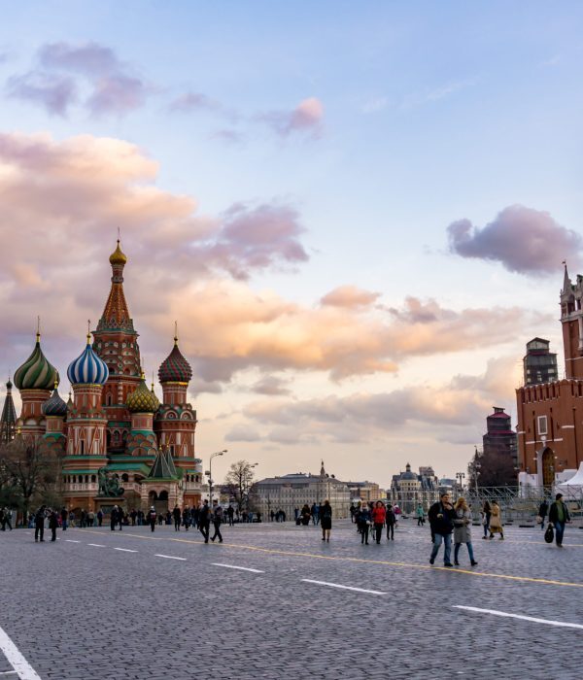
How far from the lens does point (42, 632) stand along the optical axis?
10.8m

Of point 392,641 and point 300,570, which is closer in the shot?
point 392,641

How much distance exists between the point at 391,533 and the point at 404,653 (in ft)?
92.7

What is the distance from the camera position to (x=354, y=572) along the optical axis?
726 inches

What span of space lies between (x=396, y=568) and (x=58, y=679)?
12.2 metres

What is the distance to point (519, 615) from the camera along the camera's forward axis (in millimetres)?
11305

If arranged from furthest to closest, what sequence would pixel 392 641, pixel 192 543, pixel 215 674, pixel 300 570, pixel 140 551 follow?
1. pixel 192 543
2. pixel 140 551
3. pixel 300 570
4. pixel 392 641
5. pixel 215 674

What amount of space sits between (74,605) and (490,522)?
74.6 ft

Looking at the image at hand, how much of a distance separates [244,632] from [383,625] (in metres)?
1.71

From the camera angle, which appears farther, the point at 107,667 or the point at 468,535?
the point at 468,535

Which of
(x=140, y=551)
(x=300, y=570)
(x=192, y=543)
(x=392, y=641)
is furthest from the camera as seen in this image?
(x=192, y=543)

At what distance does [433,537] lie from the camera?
797 inches

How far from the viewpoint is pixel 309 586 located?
1566 cm

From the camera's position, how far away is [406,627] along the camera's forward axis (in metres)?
10.6

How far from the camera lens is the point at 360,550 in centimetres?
2714

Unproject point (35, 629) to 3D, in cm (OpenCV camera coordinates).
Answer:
(-323, 365, 1120)

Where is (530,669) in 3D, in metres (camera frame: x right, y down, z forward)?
(2.15, 2.97, 7.98)

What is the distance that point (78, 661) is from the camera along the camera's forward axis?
891 cm

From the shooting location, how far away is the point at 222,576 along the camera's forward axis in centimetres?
1814

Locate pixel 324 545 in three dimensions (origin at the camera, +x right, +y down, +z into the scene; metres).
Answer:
(1.12, 7.07, 30.50)

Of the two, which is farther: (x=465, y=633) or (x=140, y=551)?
(x=140, y=551)

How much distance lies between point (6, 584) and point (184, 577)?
3.52m

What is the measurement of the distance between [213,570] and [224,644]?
10.2 m
